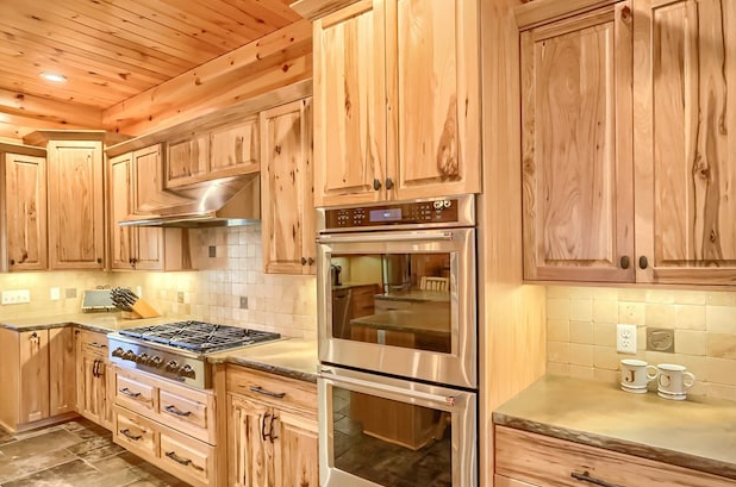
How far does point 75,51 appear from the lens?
3231 millimetres

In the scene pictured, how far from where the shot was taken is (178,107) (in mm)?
3839

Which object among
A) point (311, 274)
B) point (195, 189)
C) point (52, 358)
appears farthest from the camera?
point (52, 358)

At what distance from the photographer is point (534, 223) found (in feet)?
5.97

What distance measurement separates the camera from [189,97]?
3.68 metres

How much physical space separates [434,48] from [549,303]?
1239 mm

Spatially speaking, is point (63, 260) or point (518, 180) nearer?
point (518, 180)

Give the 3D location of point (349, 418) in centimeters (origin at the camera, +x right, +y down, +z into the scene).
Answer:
(-8, 76, 196)

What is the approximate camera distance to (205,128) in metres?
3.07

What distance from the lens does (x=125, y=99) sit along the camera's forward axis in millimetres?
4270

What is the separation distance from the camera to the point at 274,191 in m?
2.62

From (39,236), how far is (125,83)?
1525 mm

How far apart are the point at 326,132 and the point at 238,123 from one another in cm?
108

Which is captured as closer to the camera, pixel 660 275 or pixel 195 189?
pixel 660 275

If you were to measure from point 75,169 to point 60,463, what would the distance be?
2.42 metres

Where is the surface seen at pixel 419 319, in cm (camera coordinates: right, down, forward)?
(20, 30, 174)

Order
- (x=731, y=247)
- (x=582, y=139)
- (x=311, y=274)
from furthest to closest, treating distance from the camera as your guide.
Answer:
1. (x=311, y=274)
2. (x=582, y=139)
3. (x=731, y=247)

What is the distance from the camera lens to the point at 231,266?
343cm

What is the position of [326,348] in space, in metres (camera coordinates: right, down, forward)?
(-0.18, 0.47, 2.01)

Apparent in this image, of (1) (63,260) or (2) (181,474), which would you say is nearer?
(2) (181,474)

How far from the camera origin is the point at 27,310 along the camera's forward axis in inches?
162

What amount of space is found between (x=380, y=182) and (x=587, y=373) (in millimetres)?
1245

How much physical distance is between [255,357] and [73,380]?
8.27ft
